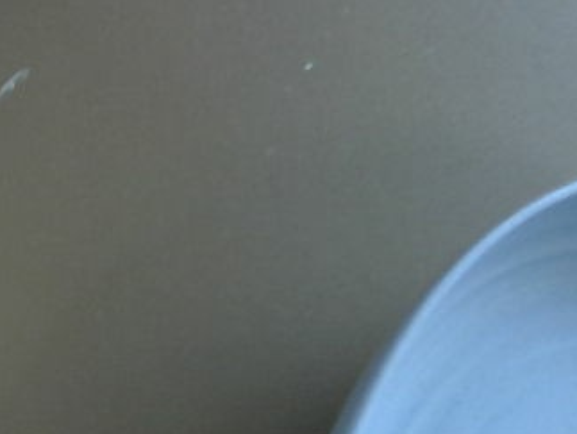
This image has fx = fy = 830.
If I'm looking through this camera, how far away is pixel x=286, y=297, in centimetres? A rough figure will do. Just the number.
20
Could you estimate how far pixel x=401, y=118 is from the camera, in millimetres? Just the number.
222
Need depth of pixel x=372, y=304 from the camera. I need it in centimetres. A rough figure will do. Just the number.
21
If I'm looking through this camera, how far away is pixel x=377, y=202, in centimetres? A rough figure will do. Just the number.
22
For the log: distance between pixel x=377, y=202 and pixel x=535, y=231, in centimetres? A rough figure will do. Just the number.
4
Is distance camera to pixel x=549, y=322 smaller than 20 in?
yes
